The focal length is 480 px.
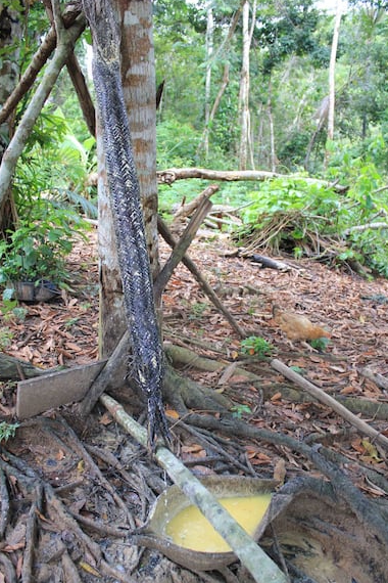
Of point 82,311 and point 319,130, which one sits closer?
point 82,311

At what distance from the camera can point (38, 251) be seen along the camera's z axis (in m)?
4.08

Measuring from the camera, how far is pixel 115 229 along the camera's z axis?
6.75ft

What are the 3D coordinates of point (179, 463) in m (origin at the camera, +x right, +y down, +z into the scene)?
(-0.06, 0.64, 1.77)

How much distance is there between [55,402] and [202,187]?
8.74m

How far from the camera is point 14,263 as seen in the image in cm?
386

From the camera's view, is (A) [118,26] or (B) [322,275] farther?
(B) [322,275]

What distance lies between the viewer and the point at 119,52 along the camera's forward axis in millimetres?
2268

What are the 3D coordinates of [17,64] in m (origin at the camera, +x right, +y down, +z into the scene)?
(-1.46, -1.87, 3.95)

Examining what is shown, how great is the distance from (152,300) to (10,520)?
1.06 metres

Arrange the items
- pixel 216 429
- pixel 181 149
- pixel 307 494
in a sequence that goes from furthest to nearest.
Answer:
1. pixel 181 149
2. pixel 216 429
3. pixel 307 494

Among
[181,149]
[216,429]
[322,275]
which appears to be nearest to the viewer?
[216,429]

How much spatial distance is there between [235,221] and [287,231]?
136 cm

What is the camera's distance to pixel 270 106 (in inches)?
645

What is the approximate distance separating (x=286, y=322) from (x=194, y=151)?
1054 cm

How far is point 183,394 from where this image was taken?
2.81 m

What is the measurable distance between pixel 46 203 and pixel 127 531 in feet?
10.1

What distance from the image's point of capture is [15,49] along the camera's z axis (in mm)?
3854

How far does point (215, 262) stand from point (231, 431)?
3.89m

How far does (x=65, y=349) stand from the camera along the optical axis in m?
3.20

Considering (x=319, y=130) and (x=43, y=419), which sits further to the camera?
(x=319, y=130)

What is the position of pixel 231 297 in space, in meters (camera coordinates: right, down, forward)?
(0.38, 0.06, 4.93)

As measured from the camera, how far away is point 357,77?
1570 cm
